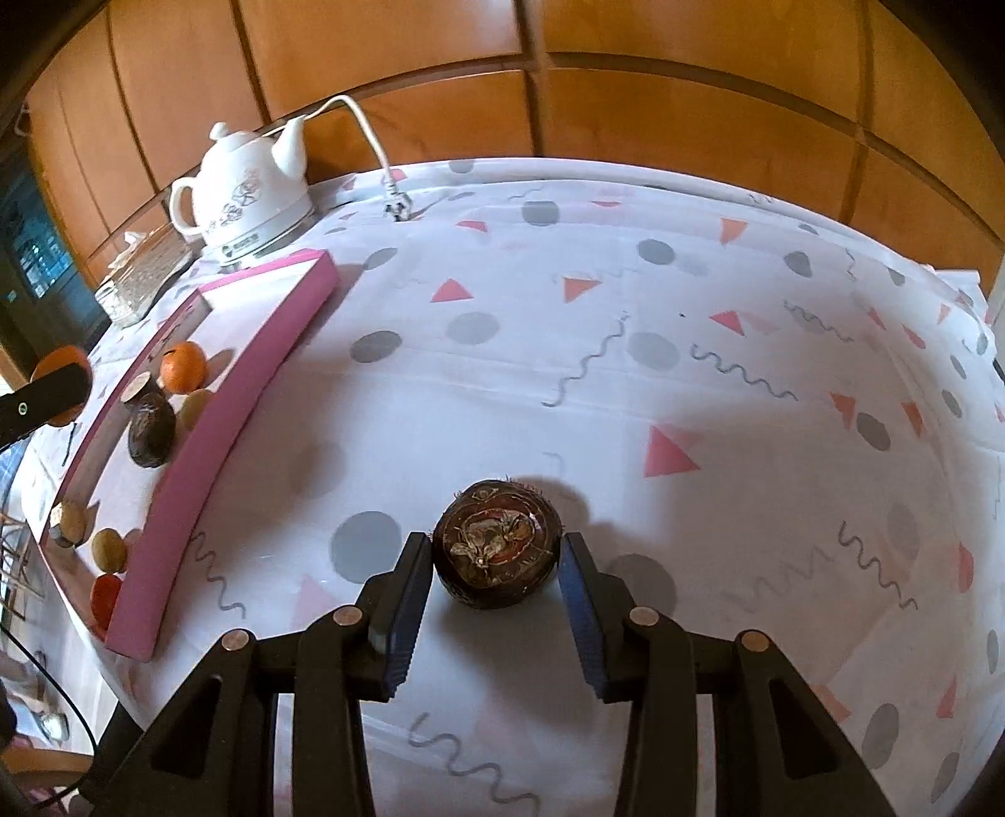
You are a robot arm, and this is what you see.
**Seen from the camera, which is farther off, the round dark brown fruit seen at 497,543 or the tablecloth seen at 691,377?**
tablecloth

**Do you know how wide the round dark brown fruit seen at 497,543 is? (Unit: cm)**
4.0

**At what distance from the camera does the white ceramic kettle seen at 248,195 appear? (Unit: cm)**
30.0

